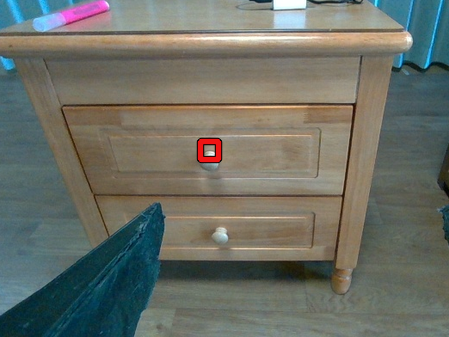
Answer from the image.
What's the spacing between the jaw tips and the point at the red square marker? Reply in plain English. Straight-line range from the fingertips to the point at the red square marker: 36.7cm.
